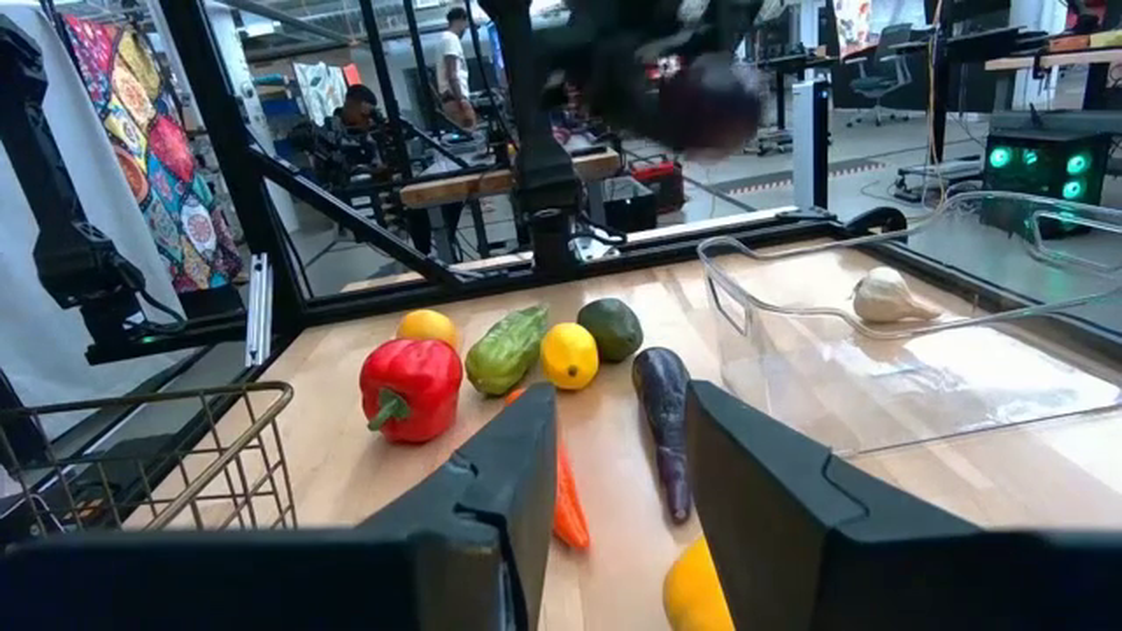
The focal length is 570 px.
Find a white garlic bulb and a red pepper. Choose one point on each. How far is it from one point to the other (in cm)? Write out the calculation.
White garlic bulb: pixel (886, 304), depth: about 47.9 cm
Red pepper: pixel (411, 375), depth: about 41.7 cm
Gap across the image: about 38.9 cm
Depth gap = 47.9 - 41.7 = 6.2 cm
Straight-line distance = sqrt(gap across the image^2 + depth gap^2) = sqrt(38.9^2 + 6.2^2) = 39.4 cm
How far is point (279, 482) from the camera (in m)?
0.426
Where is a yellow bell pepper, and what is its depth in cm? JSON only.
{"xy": [695, 605], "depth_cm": 20.9}
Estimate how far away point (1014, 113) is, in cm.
303.6
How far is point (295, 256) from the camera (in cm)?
79.1
